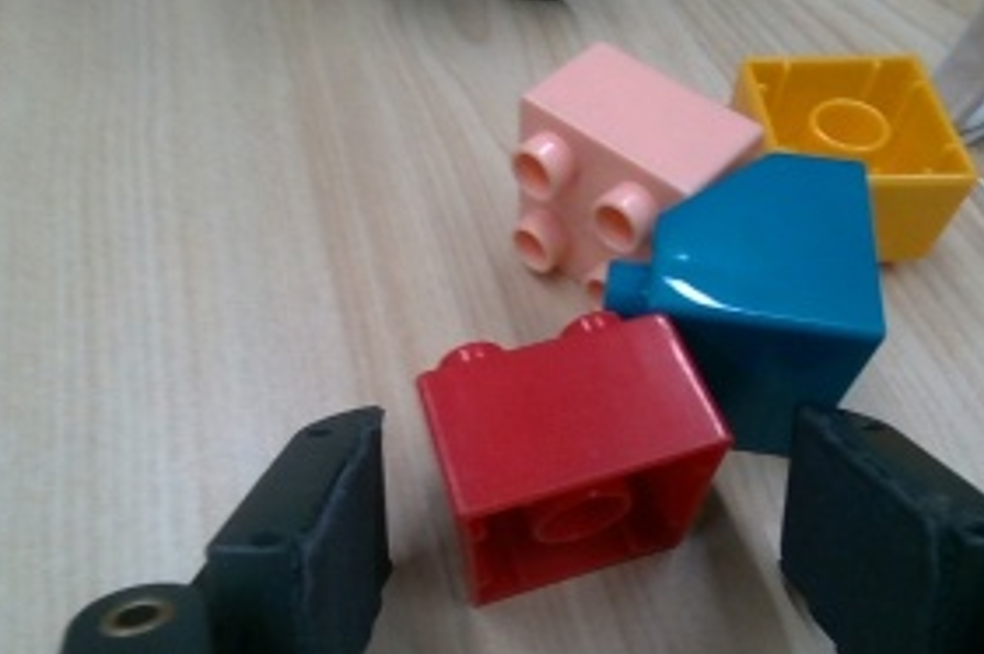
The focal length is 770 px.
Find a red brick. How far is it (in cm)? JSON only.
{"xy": [579, 449], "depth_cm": 8.3}
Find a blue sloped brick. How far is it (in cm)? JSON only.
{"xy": [761, 302], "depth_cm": 9.4}
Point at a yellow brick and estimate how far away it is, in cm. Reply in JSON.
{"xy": [852, 134], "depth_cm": 12.9}
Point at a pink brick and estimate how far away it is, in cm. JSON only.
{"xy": [632, 145], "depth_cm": 10.8}
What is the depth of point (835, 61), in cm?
13.1
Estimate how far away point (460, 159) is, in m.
0.152
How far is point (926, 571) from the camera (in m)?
0.066
